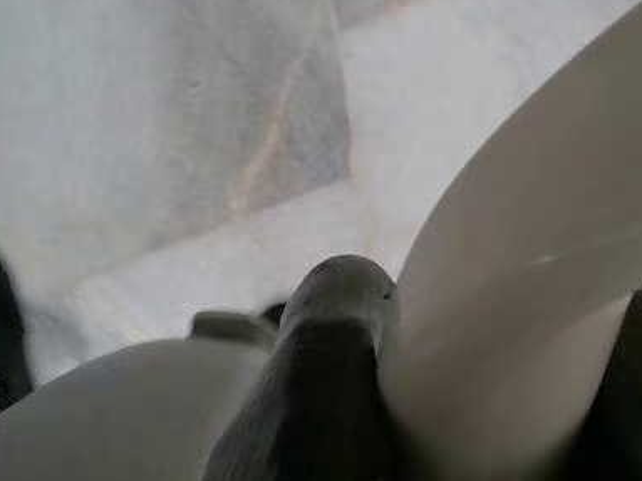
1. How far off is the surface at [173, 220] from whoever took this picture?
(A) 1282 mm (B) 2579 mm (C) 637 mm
(C) 637 mm
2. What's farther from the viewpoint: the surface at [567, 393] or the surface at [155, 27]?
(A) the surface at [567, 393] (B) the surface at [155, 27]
(B) the surface at [155, 27]
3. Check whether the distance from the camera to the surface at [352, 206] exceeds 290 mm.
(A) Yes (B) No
(A) Yes
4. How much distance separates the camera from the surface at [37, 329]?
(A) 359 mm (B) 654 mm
(B) 654 mm
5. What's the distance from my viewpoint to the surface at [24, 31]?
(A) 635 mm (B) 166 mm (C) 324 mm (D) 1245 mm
(A) 635 mm
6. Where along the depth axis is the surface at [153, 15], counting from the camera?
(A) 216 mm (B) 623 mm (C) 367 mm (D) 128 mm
(B) 623 mm
